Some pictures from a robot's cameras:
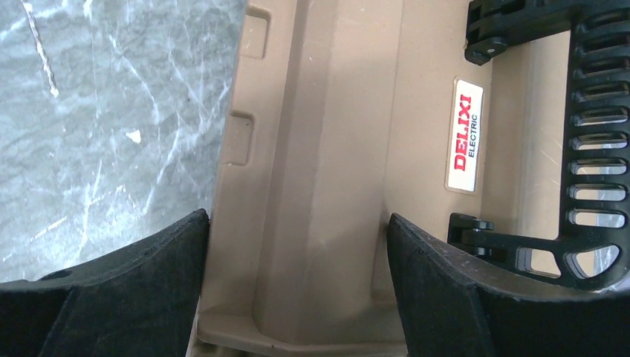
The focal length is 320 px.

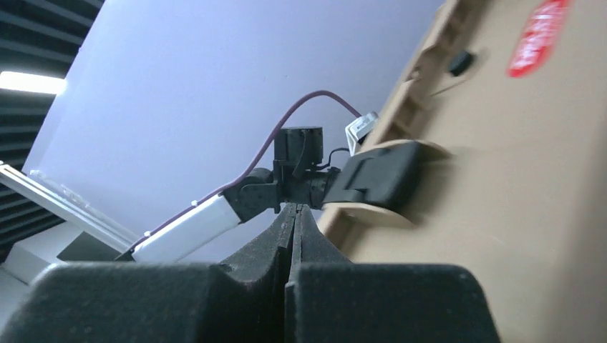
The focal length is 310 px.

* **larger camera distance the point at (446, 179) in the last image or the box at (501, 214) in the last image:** point at (446, 179) in the last image
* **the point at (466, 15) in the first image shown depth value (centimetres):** 20
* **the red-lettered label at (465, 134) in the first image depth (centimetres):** 19
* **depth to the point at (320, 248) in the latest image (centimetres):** 9
